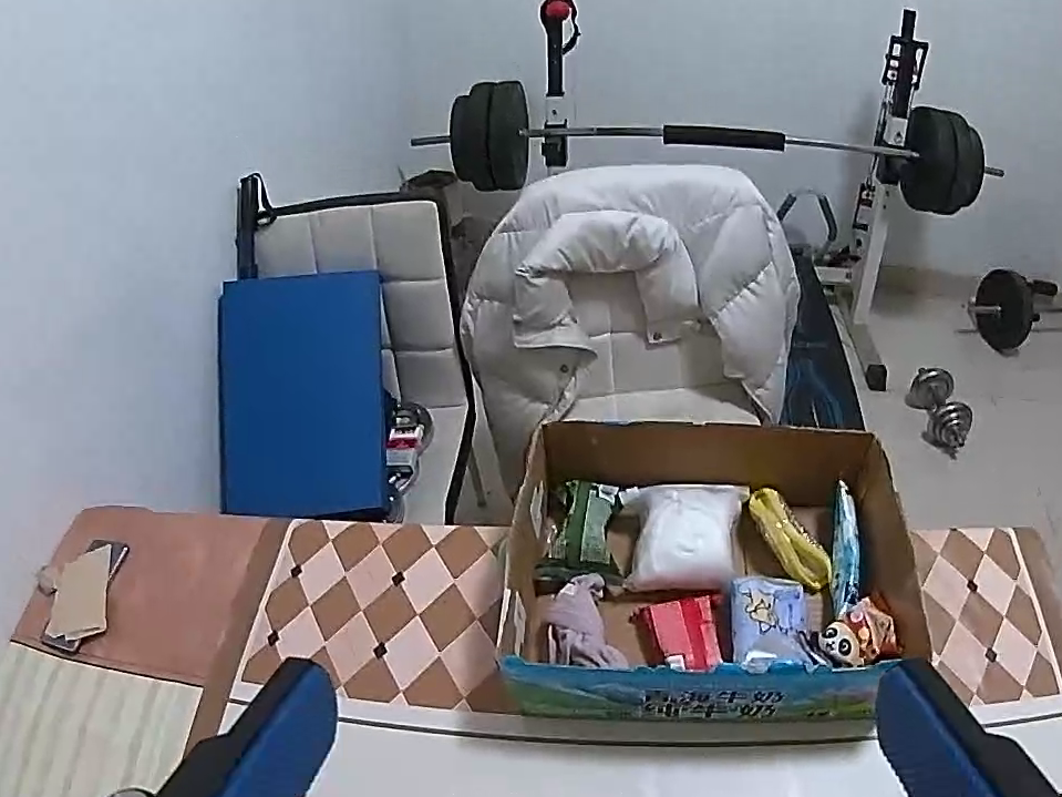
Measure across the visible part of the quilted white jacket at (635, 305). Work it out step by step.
Actual size ≈ 61.4 cm
Edge pixels: (465, 347), (796, 267)
Size in pixels = sqrt((796 - 465)^2 + (347 - 267)^2) = 341 px
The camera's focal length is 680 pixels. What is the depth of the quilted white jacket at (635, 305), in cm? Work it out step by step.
Depth = focal length * actual size / size in pixels = 680 * 61.4 / 341 = 122.4 cm
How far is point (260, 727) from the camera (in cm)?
9.1
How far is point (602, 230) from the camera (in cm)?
106.2
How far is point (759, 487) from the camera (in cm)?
67.9
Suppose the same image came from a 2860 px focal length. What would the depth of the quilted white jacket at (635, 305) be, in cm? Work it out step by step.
Depth = focal length * actual size / size in pixels = 2860 * 61.4 / 341 = 515.0 cm
